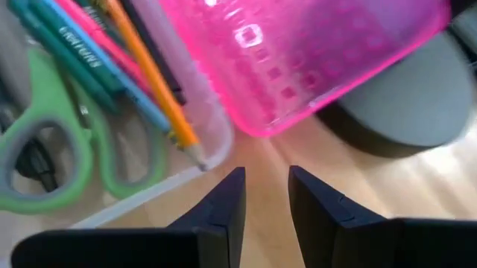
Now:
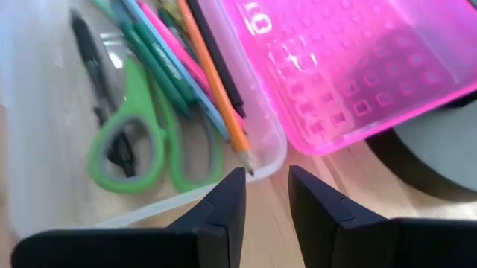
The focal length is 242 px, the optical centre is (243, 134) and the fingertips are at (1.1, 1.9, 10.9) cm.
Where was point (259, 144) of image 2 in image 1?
[203, 133]
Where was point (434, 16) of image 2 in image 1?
out of view
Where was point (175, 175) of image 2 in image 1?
[108, 180]
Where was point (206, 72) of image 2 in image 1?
[135, 58]
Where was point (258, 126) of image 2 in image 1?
[200, 112]
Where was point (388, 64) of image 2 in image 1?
[332, 31]
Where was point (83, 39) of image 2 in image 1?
out of view
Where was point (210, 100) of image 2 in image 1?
[141, 89]
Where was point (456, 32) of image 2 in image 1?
out of view
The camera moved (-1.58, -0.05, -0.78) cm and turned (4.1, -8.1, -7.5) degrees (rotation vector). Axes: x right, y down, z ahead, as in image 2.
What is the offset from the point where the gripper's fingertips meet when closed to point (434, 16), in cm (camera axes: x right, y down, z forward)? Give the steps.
In image 1: out of view, so can't triangulate
Depth by eye ≈ 16.4 cm
Right of the camera ≈ 13.1 cm
Down from the camera ≈ -8.1 cm
From the fingertips = (right, down, depth) − fingertips = (13.1, -8.1, 16.4) − (1.1, 1.9, 10.9) = (12.0, -10.0, 5.5) cm
If I closed now, would that point be between the fingertips? no
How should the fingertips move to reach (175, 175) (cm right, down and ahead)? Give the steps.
In image 1: (108, 180)
Lens distortion: small
With the camera's turn undone = (108, 180) rotated by (-4.1, 8.1, 7.5) degrees = (143, 179)
Shift in x = 143 − 175 = -32 px
Pixels from centre = 143 − 243 = -100 px
Depth = (focal length × move right − pixels from centre × move ahead) / shift = (242 × (-1.58) − (-100) × (-0.78)) / (-32) = (-382.36 − 78) / (-32) = -460.36 / (-32) = 14.4 cm
Right of the camera = (x − centre x) × depth / focal length = (175 − 243) × 14.4 / 242 = -4.0 cm
Down from the camera = (y − centre y) × depth / focal length = (175 − 134) × 14.4 / 242 = 2.4 cm
From the fingertips = (right, down, depth) − fingertips = (-4.0, 2.4, 14.4) − (1.1, 1.9, 10.9) = (-5.1, 0.5, 3.5) cm
If I closed now, would that point be between the fingertips? no
